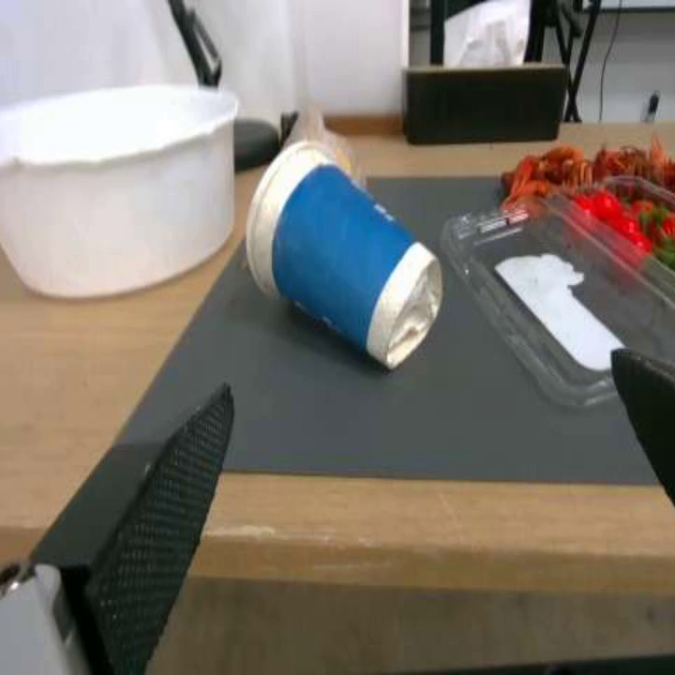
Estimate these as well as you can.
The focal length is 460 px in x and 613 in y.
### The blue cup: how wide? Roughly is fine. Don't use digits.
nine centimetres

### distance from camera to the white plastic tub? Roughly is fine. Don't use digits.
thirty-two centimetres

